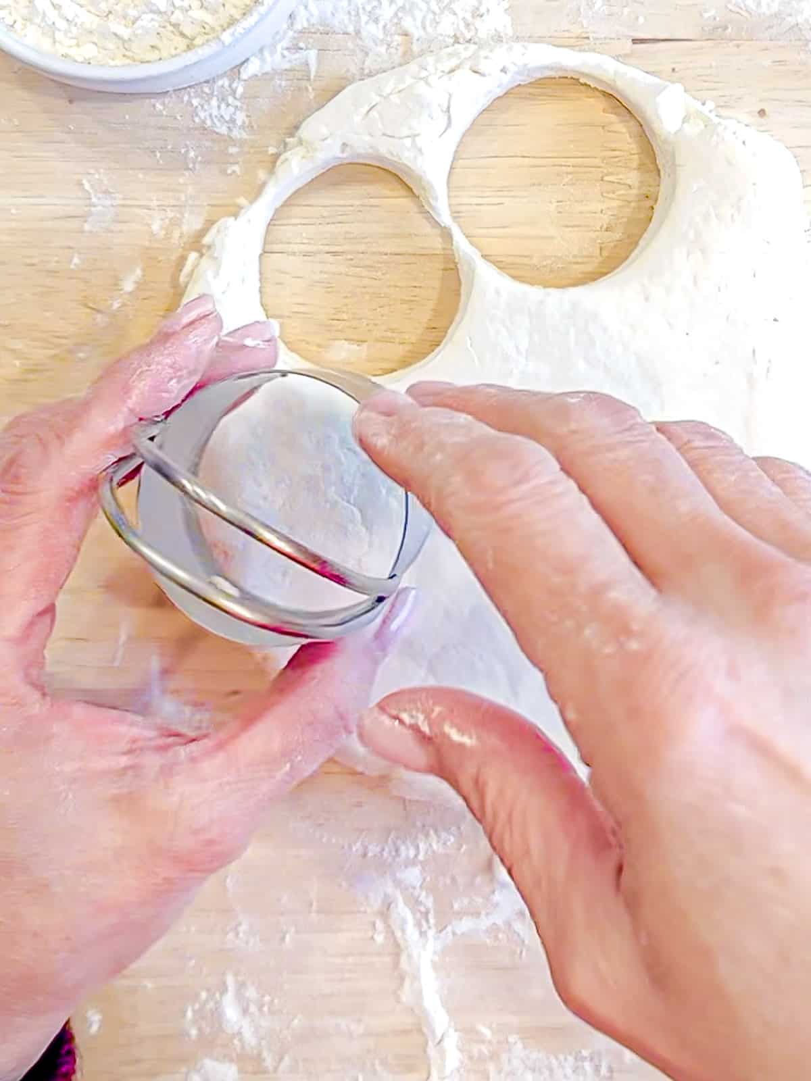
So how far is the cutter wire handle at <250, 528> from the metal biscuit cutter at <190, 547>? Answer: 3.4 inches
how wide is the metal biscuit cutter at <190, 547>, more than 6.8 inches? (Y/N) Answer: N
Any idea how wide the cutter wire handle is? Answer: 2.6 inches
